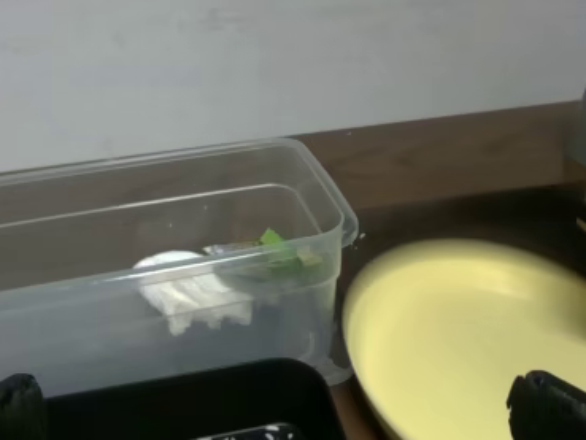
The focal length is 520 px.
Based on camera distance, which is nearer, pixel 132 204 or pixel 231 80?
pixel 132 204

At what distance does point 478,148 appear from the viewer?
0.577m

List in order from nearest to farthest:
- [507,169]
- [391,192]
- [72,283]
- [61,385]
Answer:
1. [72,283]
2. [61,385]
3. [391,192]
4. [507,169]

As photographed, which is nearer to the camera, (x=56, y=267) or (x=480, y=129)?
(x=56, y=267)

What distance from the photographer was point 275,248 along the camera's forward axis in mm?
253

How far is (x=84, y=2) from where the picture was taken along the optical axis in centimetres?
50.3

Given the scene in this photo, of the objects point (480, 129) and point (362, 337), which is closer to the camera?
point (362, 337)

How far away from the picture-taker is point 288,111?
23.83 inches

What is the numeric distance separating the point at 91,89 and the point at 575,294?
0.488 meters

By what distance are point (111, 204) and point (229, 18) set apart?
28.4cm

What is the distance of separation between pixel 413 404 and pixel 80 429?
0.177 m

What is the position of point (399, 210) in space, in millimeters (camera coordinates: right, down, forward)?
(93, -8, 456)

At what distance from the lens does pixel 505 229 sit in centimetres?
43.6

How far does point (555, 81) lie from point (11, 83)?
64.6 centimetres

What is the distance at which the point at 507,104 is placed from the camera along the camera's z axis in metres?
0.668

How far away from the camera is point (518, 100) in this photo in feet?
2.196

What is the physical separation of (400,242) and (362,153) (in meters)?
0.172

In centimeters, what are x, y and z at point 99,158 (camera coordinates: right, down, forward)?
(-22.1, -7.1, 58.1)

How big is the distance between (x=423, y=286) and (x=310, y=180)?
12.1 centimetres

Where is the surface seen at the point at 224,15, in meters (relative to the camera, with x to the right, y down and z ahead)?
(-0.072, -0.216, 0.539)

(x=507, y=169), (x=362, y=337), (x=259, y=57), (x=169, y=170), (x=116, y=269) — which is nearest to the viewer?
(x=362, y=337)

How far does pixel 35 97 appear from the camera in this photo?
53.4cm

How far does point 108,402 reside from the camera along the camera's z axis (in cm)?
25.2
